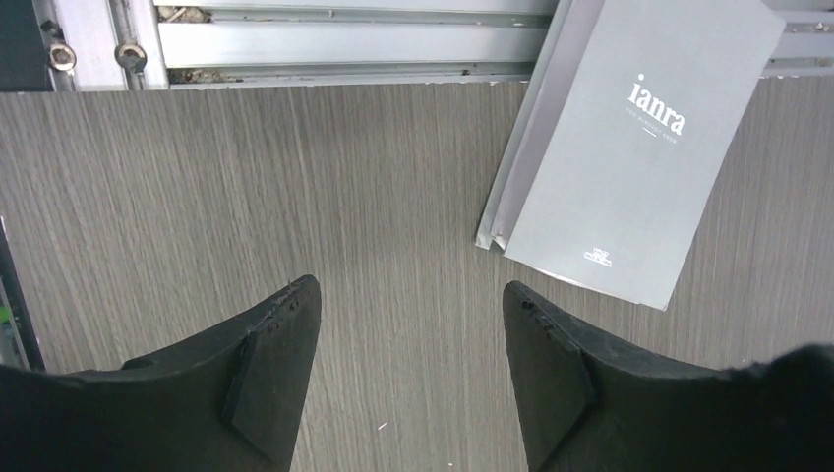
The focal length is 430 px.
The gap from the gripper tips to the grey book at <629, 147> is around 8 in.
